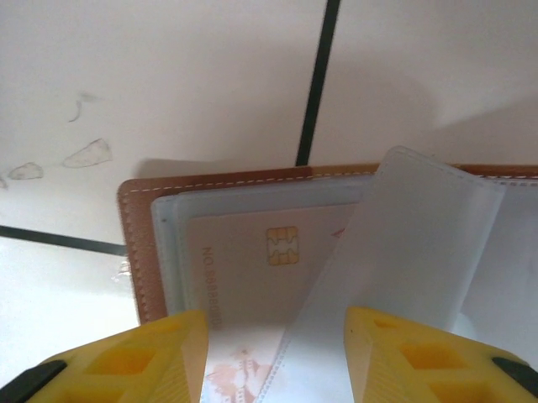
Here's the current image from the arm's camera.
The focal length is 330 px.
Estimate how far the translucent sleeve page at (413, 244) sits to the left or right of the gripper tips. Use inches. 1.5 in right
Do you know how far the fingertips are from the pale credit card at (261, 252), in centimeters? about 2.1 cm
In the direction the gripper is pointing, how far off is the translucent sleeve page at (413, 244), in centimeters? about 1.2 cm
